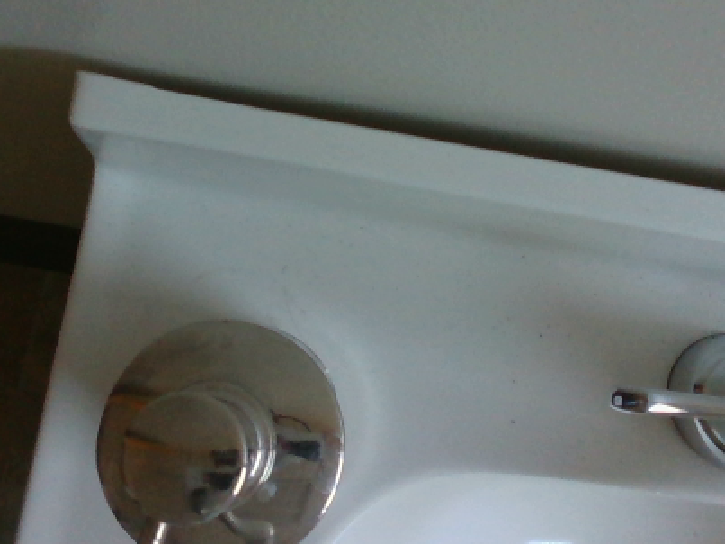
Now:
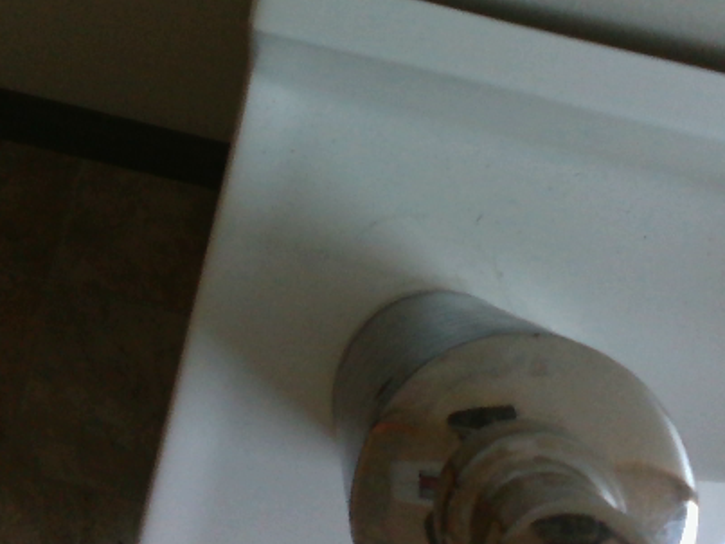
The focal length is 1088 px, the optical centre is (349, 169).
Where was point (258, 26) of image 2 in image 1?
[76, 123]
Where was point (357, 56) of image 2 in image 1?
[153, 144]
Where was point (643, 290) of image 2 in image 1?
[418, 318]
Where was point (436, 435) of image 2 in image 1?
[150, 392]
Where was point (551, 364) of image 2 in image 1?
[235, 341]
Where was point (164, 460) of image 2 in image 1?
[35, 478]
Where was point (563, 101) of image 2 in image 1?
[309, 168]
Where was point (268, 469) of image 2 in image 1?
hidden
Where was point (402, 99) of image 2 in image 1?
[210, 177]
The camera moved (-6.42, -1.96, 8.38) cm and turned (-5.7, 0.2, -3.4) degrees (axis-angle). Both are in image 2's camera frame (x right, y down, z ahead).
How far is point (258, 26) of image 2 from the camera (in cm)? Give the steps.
In image 1: (76, 123)
Lens distortion: small
Without the rotation = (76, 123) rotated by (5.7, -0.2, 3.4) degrees = (76, -3)
Parallax in x = 76 - 258 = -182 px
Pixels from centre = 76 - 349 = -273 px
Depth = (focal length * move right - pixels from centre * move ahead) / parallax = (1088 * (-6.42) - (-273) * 8.38) / (-182) = (-6984.96 - (-2287.74)) / (-182) = -4697.22 / (-182) = 25.8 cm
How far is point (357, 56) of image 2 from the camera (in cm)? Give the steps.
In image 1: (153, 144)
Lens distortion: small
Without the rotation = (153, 144) rotated by (5.7, -0.2, 3.4) degrees = (153, 23)
Parallax in x = 153 - 357 = -204 px
Pixels from centre = 153 - 349 = -196 px
Depth = (focal length * move right - pixels from centre * move ahead) / parallax = (1088 * (-6.42) - (-196) * 8.38) / (-204) = (-6984.96 - (-1642.48)) / (-204) = -5342.48 / (-204) = 26.2 cm
